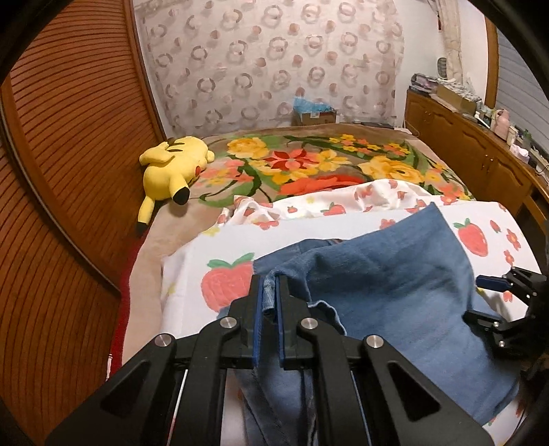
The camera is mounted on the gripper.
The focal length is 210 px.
Please report how much more distance separates the camera from the floral blanket at (308, 164) than from the surface at (405, 293). Give it in centimeters.
Just about 65.7 centimetres.

I want to know how far the surface at (434, 276) is from the camera. Give it in centimeters.
I'd estimate 13.5 centimetres.

As seen in the photo, which lies farther from the camera: the yellow plush toy at (175, 168) or the surface at (110, 234)?
The yellow plush toy at (175, 168) is the more distant one.

Is it the surface at (168, 79) or the surface at (238, 271) that's farther from the camera?
I think the surface at (168, 79).

Between the surface at (117, 223) and the cardboard box at (314, 115), which is further from where the shot was taken?
The cardboard box at (314, 115) is the farther one.

How far apart are the yellow plush toy at (175, 168) and the cardboard box at (314, 115) in real space, point to point, in centimeters?
Just about 116.3 centimetres.

